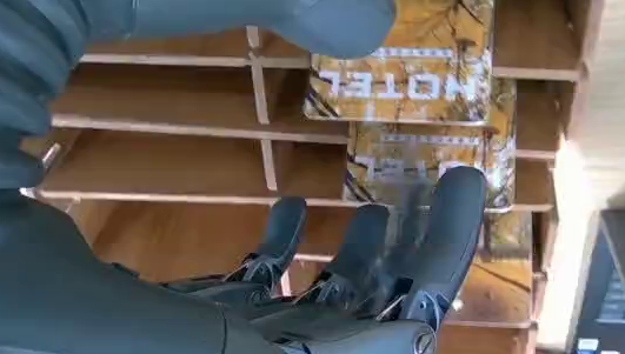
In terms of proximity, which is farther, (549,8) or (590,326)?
(590,326)

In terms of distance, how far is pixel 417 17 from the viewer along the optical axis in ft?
0.53

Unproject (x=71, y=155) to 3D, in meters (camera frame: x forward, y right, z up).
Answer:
(0.240, -0.104, 0.009)

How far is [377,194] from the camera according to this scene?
16.6 centimetres

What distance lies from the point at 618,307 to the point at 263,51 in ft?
1.21

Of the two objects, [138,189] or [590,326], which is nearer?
[138,189]

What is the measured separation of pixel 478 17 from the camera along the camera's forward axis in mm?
157

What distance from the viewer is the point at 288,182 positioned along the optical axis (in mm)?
201

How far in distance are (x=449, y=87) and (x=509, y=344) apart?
125mm

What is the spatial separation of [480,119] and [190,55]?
10.1 centimetres

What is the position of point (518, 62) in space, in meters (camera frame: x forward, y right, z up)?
(0.154, 0.064, 0.036)

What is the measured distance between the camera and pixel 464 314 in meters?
0.18

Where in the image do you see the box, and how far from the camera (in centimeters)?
(193, 129), 19.7 centimeters

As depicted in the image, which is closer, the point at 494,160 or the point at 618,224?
the point at 494,160

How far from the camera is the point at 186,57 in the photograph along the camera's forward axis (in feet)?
0.60

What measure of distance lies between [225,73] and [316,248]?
3.05 inches

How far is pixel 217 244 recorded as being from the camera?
9.79 inches

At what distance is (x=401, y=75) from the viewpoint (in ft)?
0.52
